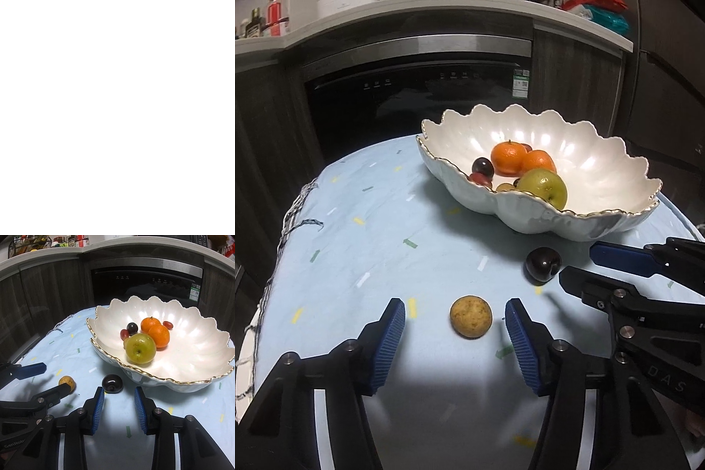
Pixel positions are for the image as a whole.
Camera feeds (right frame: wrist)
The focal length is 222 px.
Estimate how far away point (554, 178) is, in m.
0.176
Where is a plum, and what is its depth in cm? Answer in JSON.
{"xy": [543, 269], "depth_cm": 15.2}
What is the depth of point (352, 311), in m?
0.145
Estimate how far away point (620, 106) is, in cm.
45.3
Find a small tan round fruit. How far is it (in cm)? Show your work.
Location: (471, 317)
Edges: (450, 323), (491, 311)
Span in pixels = sqrt((491 - 450)^2 + (323 - 311)^2) = 43 px
Physical span: about 2.5 cm
Distance = focal length * physical span / span in pixels = 222 * 2.5 / 43 = 12.9 cm
